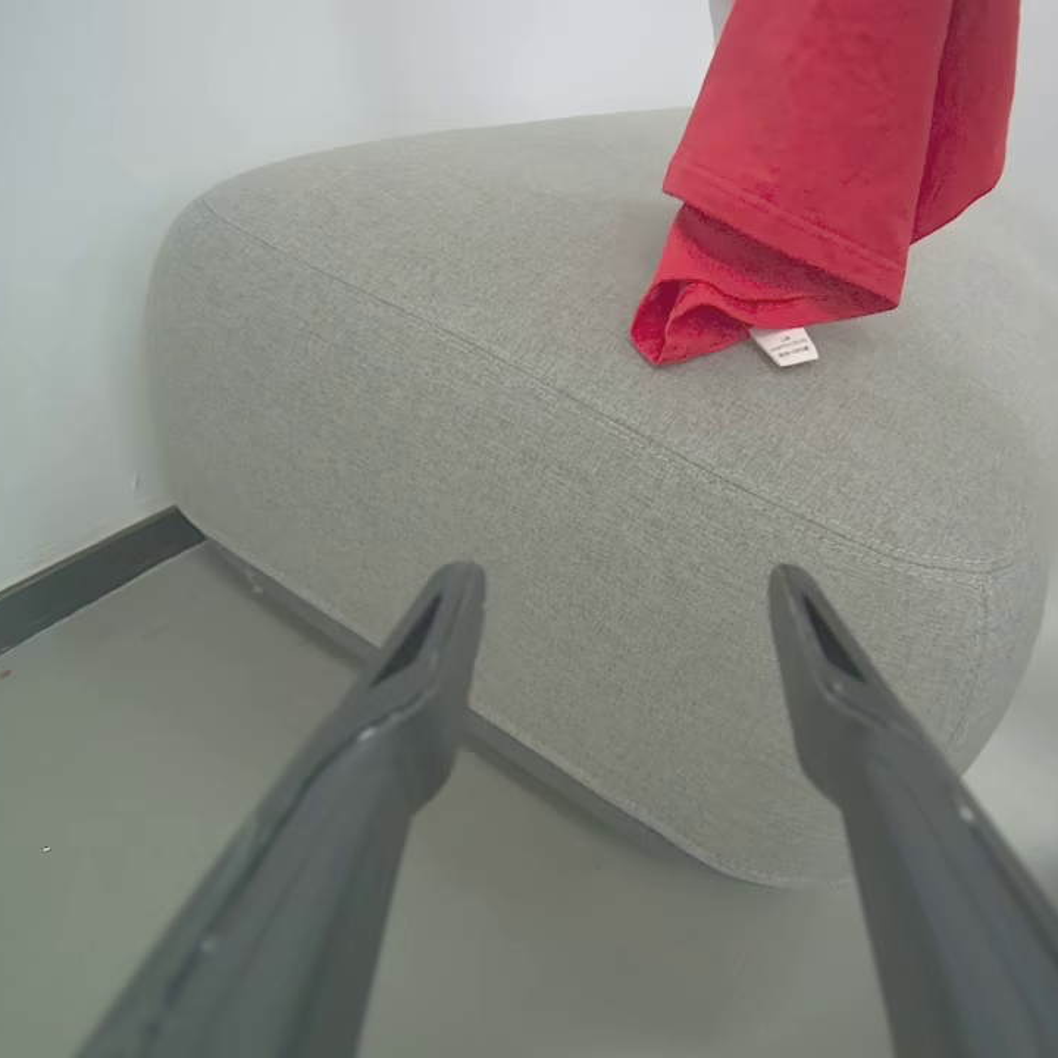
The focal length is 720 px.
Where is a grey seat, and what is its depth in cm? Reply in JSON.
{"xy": [616, 440], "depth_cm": 33.5}
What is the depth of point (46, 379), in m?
0.453
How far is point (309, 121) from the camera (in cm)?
52.3
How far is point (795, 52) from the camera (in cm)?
30.4
